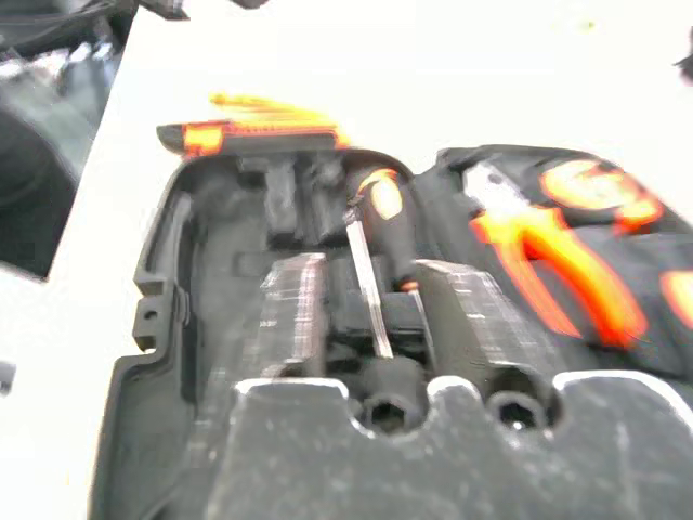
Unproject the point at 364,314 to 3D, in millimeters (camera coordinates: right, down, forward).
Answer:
(10, 25, 181)

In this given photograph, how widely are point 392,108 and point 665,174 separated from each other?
0.22 m

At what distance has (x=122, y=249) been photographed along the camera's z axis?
0.23 metres

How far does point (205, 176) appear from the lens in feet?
0.79

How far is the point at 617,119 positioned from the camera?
0.40m

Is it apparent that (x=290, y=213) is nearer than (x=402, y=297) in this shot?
No

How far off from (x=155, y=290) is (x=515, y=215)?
0.18 meters

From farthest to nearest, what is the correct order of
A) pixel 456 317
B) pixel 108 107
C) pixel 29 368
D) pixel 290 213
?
pixel 108 107
pixel 290 213
pixel 29 368
pixel 456 317

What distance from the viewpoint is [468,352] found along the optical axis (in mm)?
70

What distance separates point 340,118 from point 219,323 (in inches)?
8.82

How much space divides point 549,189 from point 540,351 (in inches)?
8.44

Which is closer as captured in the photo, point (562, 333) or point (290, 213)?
point (562, 333)

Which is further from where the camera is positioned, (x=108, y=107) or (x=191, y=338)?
(x=108, y=107)

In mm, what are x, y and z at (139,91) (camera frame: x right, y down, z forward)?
(-173, -139, 363)

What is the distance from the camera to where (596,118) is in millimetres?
394

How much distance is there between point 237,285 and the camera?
20.7cm

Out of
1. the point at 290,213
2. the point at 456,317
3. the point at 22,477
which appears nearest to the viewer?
the point at 456,317

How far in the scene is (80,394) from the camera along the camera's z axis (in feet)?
0.56

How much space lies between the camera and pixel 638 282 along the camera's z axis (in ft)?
0.67

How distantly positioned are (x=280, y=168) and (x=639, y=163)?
0.29 metres

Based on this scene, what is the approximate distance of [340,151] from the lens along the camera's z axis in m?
0.26

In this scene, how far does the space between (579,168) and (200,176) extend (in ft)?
0.76

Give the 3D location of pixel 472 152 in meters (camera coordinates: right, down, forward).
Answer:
(0.084, -0.065, 0.274)
